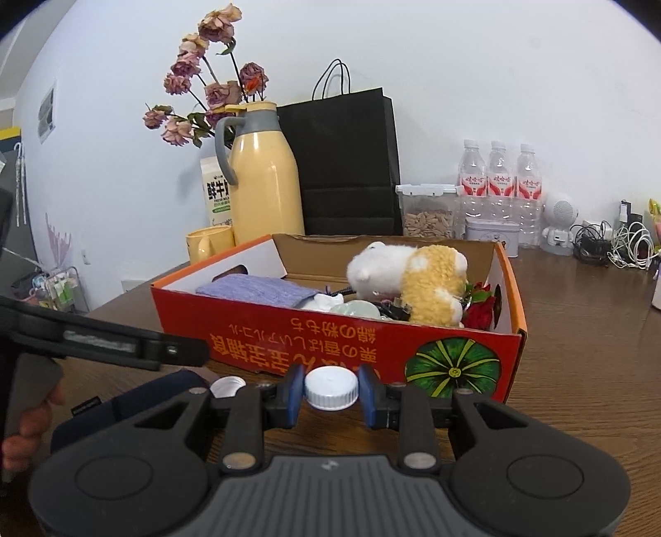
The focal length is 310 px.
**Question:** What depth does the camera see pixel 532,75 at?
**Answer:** Roughly 17.1 in from the viewpoint.

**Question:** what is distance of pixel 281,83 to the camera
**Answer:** The camera is 25.6 in from pixel 281,83.

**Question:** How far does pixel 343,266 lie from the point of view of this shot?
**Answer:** I'd estimate 17.2 in.

